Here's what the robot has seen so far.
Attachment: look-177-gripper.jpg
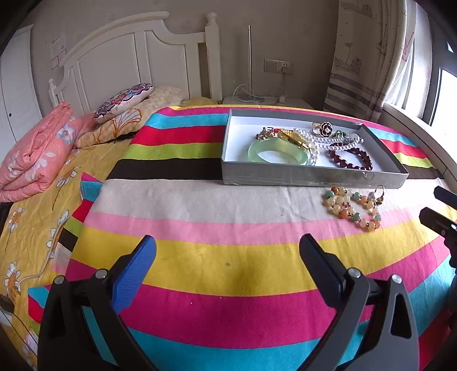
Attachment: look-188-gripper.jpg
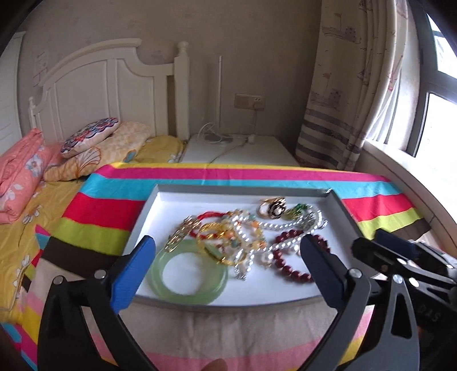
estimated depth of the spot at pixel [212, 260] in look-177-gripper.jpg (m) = 0.138
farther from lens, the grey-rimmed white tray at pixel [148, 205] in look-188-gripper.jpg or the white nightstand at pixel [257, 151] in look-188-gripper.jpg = white nightstand
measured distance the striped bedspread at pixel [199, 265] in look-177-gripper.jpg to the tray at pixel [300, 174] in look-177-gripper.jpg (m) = 0.137
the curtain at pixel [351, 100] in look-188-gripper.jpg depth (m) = 0.550
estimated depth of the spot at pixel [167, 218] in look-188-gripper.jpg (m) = 0.234
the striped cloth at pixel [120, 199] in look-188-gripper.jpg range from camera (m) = 0.263
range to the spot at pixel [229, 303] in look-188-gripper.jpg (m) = 0.144
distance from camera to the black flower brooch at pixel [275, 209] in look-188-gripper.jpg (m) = 0.236
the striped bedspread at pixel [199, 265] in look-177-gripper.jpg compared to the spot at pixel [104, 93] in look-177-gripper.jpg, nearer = striped bedspread at pixel [199, 265] in look-177-gripper.jpg
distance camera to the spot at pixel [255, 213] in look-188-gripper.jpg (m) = 0.254
